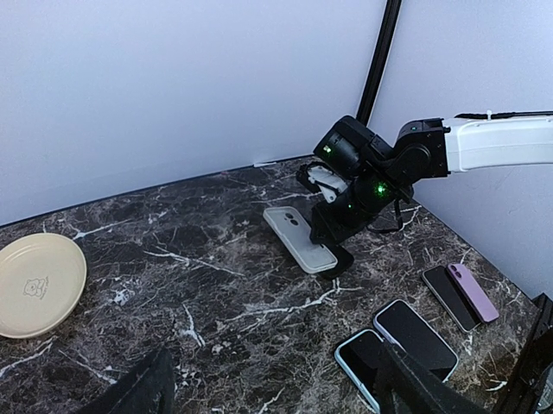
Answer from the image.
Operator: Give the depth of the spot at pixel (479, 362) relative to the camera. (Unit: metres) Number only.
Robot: 0.355
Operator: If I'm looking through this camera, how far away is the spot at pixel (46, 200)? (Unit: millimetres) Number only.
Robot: 485
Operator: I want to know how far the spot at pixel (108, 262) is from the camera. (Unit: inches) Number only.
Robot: 16.6
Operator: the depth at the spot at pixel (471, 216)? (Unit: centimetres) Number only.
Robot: 64.9
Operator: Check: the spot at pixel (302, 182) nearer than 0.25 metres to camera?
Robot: no
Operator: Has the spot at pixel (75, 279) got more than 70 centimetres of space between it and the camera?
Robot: no
